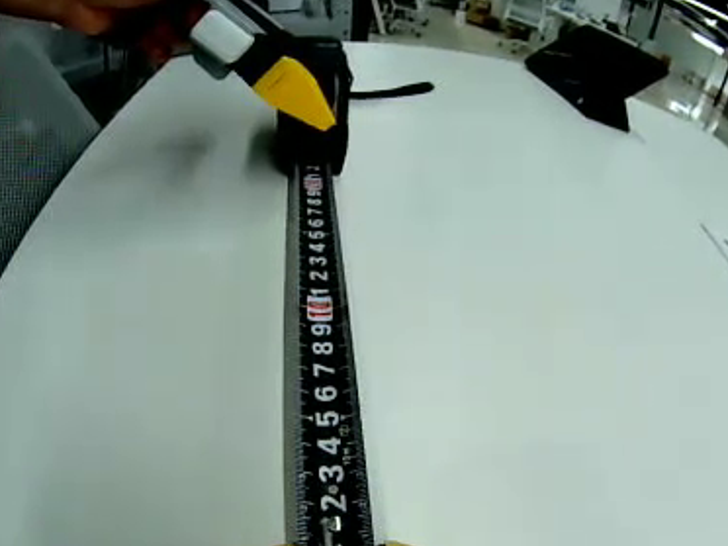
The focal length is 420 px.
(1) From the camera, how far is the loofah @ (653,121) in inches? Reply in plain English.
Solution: This image doesn't seem to have a loofah in it.
